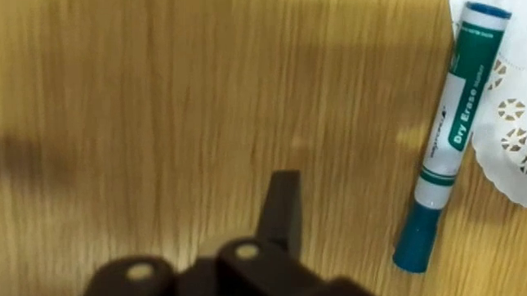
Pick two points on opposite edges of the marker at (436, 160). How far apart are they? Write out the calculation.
Real size ≈ 12.5 cm
Endpoints: (401, 269), (488, 5)
Apparent size = √((488 − 401)² + (269 − 5)²) = 278 px
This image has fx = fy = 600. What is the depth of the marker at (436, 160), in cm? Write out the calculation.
Depth = focal length × real size / apparent size = 600 × 12.5 / 278 = 27.0 cm
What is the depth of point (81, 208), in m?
0.256
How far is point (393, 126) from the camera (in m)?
0.272
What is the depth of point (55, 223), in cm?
25.6
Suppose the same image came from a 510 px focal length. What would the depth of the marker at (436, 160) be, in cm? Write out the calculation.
Depth = focal length × real size / apparent size = 510 × 12.5 / 278 = 22.9 cm
